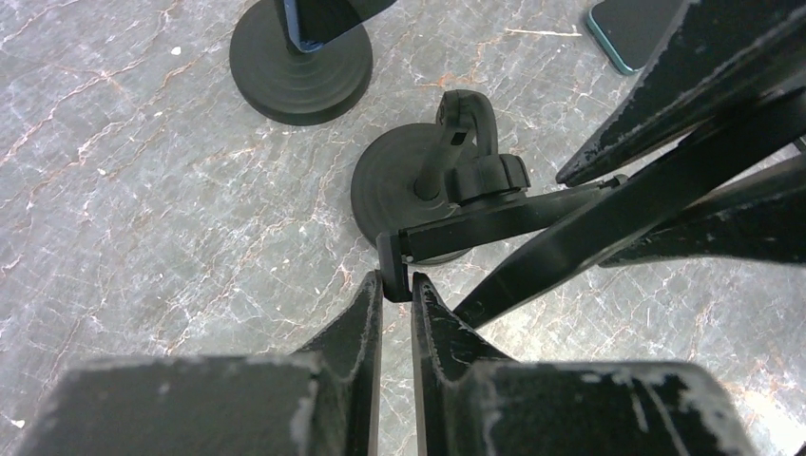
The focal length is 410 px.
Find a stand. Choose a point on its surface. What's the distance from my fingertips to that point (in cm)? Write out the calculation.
Where the fingertips would meet: pixel (404, 280), depth ≈ 14.9 cm
Stand: pixel (300, 87), depth ≈ 31.5 cm
Ahead = object depth - fingertip depth = 31.5 - 14.9 = 16.6 cm
Right of the fingertips ≈ -8.2 cm
Down from the fingertips ≈ -12.7 cm
Straight-line distance = √(ahead² + right² + down²) = √(16.6² + (-8.2)² + (-12.7)²) = 22.5 cm
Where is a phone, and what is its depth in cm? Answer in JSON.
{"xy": [628, 23], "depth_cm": 35.9}
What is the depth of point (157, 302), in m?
0.294
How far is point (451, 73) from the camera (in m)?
0.345
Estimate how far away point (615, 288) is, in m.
0.326
